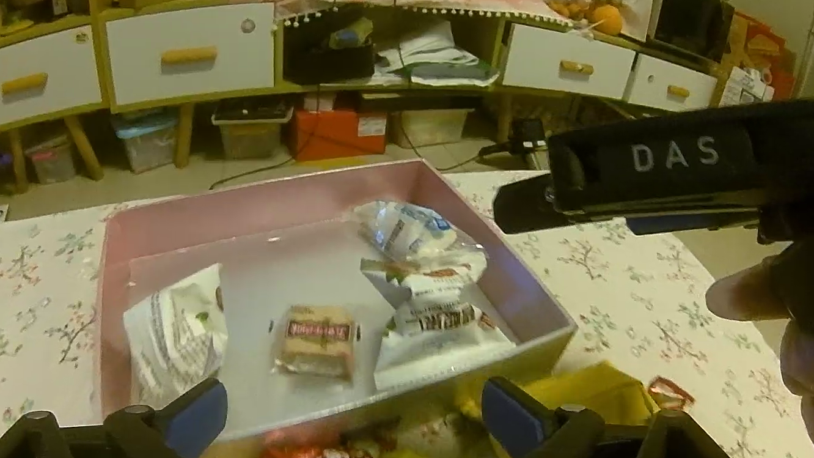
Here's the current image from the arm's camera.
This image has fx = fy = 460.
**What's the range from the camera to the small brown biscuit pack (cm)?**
24.6 centimetres

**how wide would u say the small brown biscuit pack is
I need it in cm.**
4.1 centimetres

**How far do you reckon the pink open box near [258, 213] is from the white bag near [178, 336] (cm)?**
15.0 centimetres

